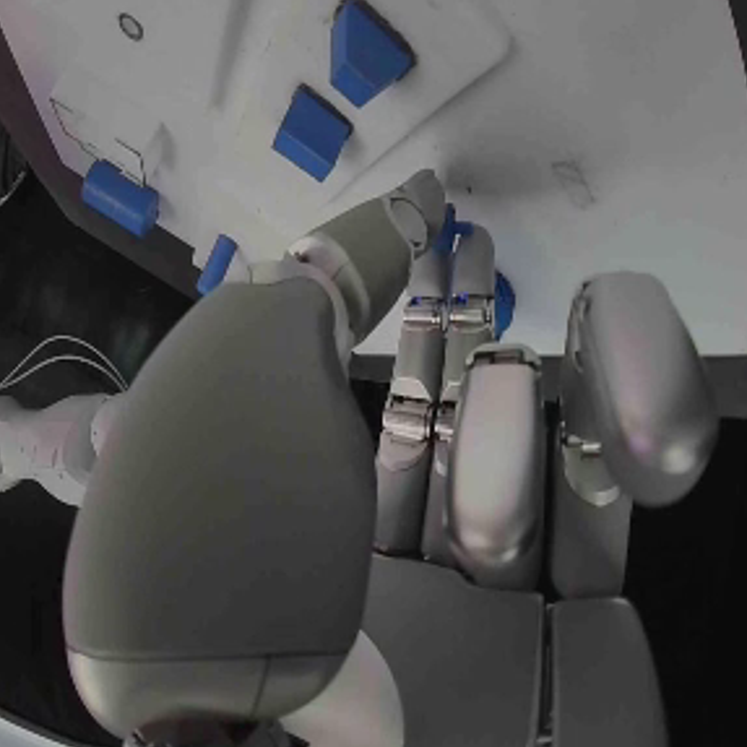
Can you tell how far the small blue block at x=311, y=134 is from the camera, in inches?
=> 4.2 in
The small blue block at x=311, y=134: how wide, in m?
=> 0.021 m
